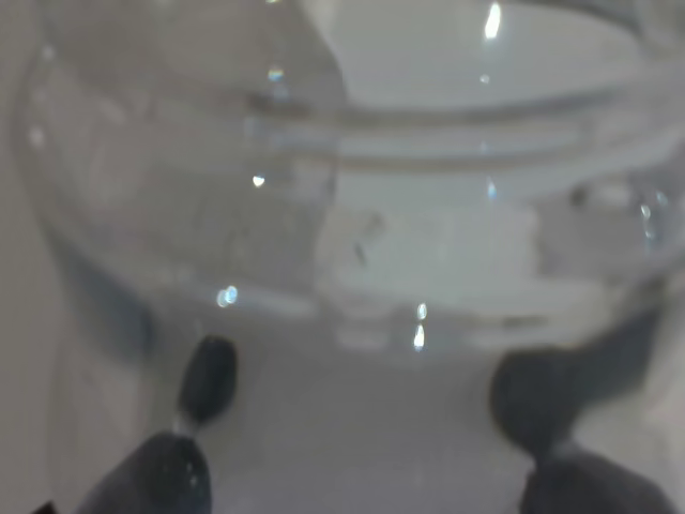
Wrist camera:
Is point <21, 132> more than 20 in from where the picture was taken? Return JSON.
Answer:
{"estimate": false}
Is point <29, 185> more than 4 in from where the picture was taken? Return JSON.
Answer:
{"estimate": true}
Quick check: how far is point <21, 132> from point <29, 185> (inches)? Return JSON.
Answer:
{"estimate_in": 0.8}
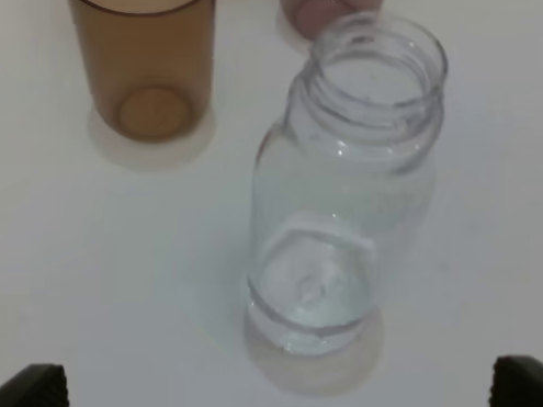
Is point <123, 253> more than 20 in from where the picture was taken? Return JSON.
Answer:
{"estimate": false}
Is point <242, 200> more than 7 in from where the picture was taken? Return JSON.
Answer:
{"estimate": true}
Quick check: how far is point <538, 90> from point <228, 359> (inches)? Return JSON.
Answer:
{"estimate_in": 10.6}
